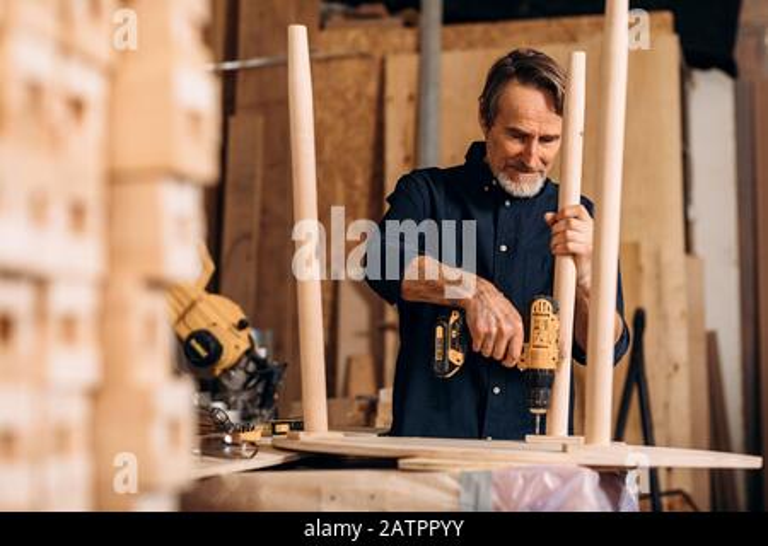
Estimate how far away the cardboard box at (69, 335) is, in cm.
146.1
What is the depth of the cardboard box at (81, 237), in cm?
146.7
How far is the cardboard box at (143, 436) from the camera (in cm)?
152.4
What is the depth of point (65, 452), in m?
1.478
